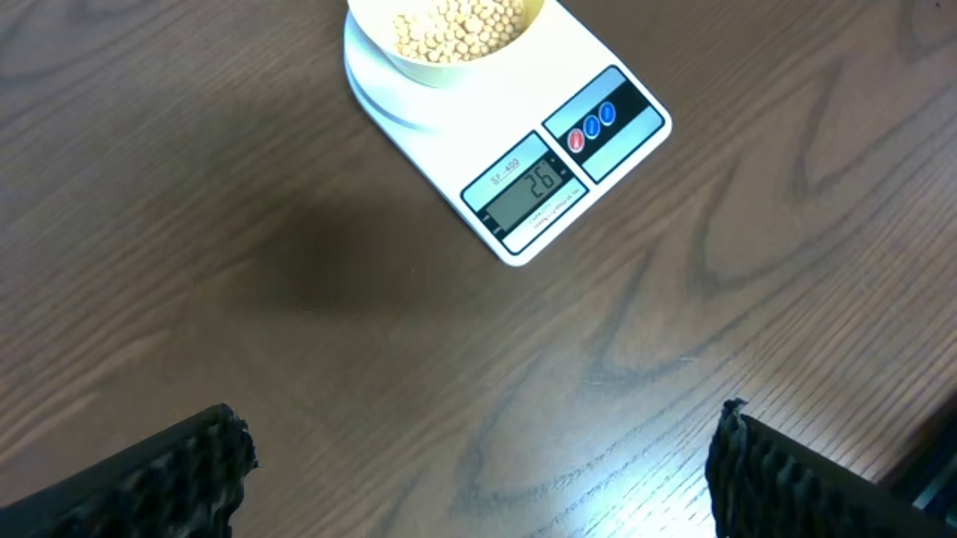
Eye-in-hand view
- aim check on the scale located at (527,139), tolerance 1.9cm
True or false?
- False.
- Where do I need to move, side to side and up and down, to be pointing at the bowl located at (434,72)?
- 2.7cm left, then 5.1cm up.
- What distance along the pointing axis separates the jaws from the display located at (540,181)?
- 24.1cm.
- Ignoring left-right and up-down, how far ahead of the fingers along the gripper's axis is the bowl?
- 23.0cm.
